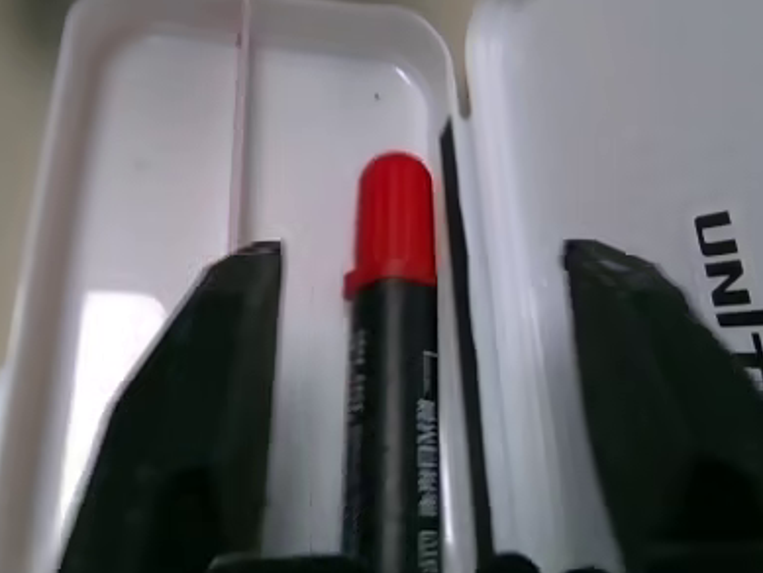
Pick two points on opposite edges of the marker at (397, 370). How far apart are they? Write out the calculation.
True size ≈ 1.5 cm
Endpoints: (350, 372), (436, 370)
Size in the image = √((436 − 350)² + (372 − 370)²) = 86 px
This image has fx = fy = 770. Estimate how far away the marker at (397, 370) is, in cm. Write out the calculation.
Depth = focal length × true size / size in the image = 770 × 1.5 / 86 = 13.4 cm
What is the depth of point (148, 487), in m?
0.07
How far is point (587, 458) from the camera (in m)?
0.13
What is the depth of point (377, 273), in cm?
14.4
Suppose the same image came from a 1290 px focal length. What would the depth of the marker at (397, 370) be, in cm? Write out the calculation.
Depth = focal length × true size / size in the image = 1290 × 1.5 / 86 = 22.5 cm
